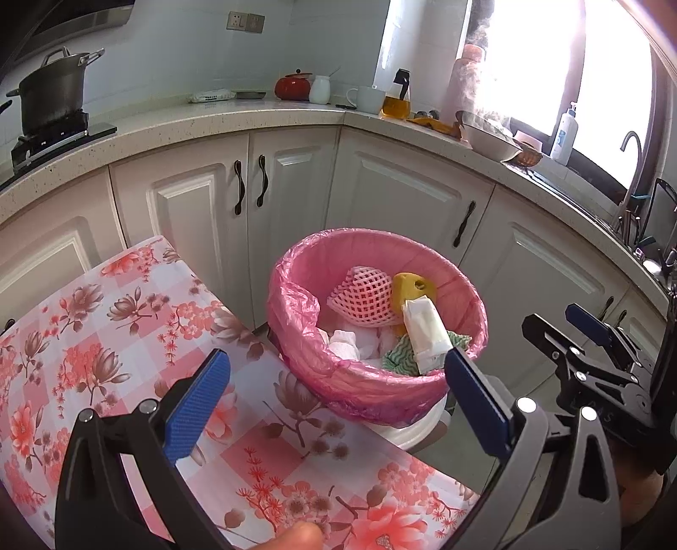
Measured from the camera, the closer of the point at <427, 334> and the point at <158, 234> is the point at <427, 334>.
The estimated depth of the point at <358, 95> from the camera is 27.0 inches.
In terms of distance to the camera, between the point at <281, 469> and the point at <332, 270> the larger belongs to the point at <332, 270>.
The range from the camera to the point at <358, 105> is 27.8 inches.
The point at <205, 171> appears at a camera distance of 17.3 inches.
From the point at <158, 234> to the point at <358, 105> it is 27.3 inches.
The segment joining the point at <427, 334> and the point at <281, 469> has a length of 8.0 inches.
